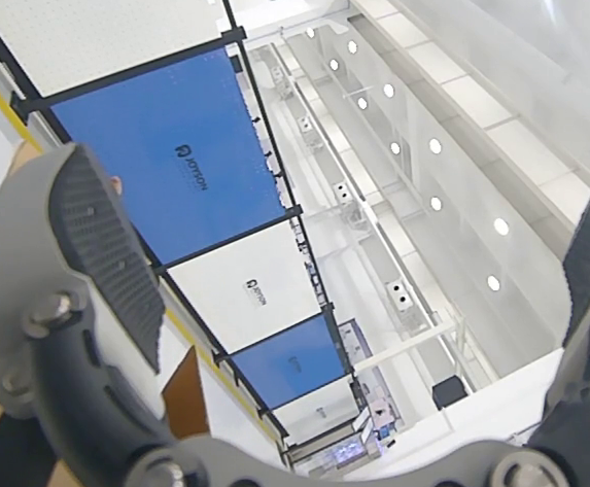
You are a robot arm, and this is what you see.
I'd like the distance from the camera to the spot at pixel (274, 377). ~5.03 meters
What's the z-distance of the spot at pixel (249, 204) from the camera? ~3.53 meters
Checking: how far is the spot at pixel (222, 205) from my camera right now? ~3.47 meters
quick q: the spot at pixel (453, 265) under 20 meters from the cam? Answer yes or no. yes
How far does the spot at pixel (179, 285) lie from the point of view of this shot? ~3.93 meters
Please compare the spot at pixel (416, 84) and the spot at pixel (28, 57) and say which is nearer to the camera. the spot at pixel (28, 57)
